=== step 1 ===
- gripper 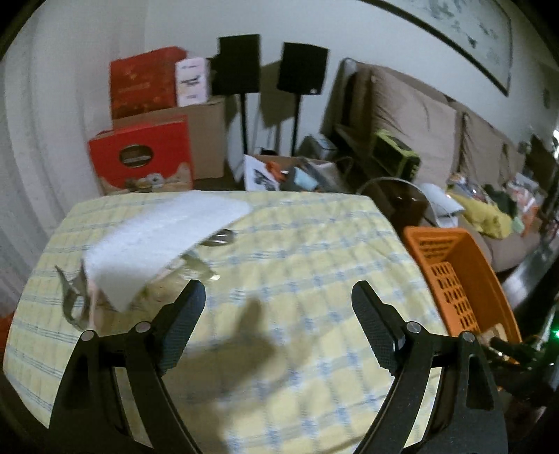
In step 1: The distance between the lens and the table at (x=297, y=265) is 24 centimeters.
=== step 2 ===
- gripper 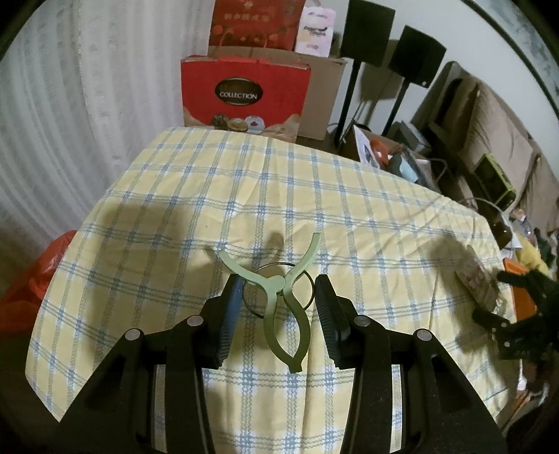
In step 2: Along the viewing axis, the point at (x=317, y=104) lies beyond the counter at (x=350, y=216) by 33 centimeters.
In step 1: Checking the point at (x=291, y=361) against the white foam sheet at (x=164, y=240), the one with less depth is the point at (x=291, y=361).
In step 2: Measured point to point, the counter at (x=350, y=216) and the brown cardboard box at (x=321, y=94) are 46 centimeters apart.
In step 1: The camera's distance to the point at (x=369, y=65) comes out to 69 centimeters.
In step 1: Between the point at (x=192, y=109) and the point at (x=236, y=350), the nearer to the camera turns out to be the point at (x=236, y=350).
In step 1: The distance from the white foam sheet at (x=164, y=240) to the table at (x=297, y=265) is 15 centimeters.
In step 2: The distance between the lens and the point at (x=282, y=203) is 21 centimeters.
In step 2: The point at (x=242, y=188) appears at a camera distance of 21 centimeters.
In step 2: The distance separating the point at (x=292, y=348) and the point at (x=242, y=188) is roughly 15 centimeters.
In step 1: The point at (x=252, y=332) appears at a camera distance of 18 centimeters.
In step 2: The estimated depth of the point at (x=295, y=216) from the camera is 20 centimeters.
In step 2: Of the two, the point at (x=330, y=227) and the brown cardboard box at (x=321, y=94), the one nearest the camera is the point at (x=330, y=227).
